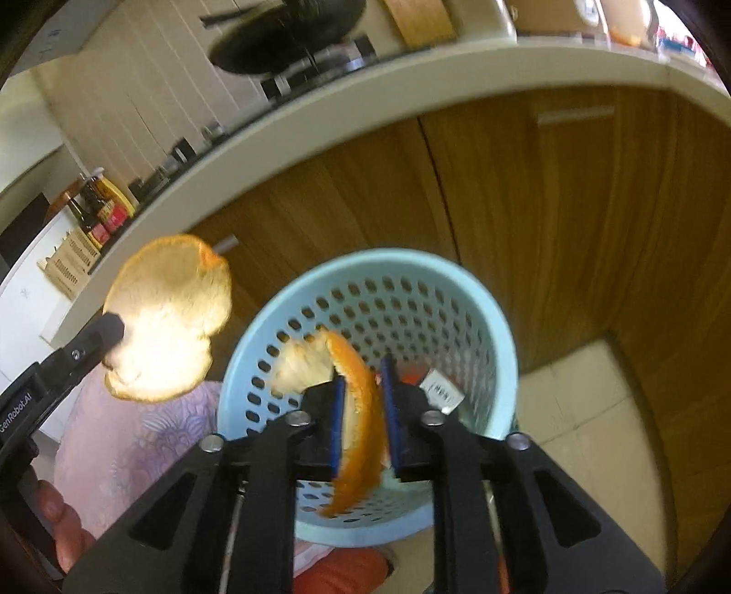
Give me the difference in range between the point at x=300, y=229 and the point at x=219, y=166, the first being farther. 8.3 cm.
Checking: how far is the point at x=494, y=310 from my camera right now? 19.5 cm.
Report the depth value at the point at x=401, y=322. 34.6 cm.
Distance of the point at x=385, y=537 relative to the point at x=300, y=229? 30.0 cm.
